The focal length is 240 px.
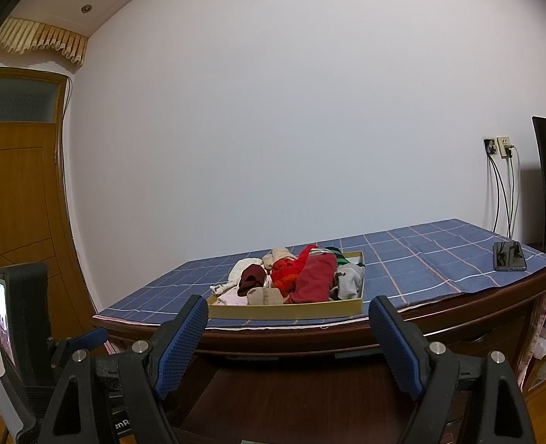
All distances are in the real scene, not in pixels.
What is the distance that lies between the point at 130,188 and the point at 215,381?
99.2 cm

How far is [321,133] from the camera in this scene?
0.770 m

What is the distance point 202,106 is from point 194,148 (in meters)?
0.180

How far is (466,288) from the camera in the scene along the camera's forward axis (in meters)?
0.261

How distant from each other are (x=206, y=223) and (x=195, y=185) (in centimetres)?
16.1

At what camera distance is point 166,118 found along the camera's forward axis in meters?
0.913

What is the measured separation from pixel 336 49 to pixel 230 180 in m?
0.652

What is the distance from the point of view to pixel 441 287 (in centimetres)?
29.7

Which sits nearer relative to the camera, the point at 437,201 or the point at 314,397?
the point at 314,397

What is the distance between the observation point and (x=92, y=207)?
1142 mm

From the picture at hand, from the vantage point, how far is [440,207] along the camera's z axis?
0.697m

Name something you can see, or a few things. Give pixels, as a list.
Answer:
- wooden door [18,207]

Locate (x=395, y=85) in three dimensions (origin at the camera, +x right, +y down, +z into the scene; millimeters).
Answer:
(429, -501, 668)

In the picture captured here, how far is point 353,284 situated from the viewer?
0.344 m

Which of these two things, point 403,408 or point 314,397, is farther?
point 314,397

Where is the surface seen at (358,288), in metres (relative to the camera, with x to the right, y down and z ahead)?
(0.136, 0.105, 0.351)

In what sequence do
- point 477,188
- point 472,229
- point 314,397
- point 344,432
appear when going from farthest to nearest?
1. point 477,188
2. point 472,229
3. point 314,397
4. point 344,432

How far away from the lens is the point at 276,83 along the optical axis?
0.776 m
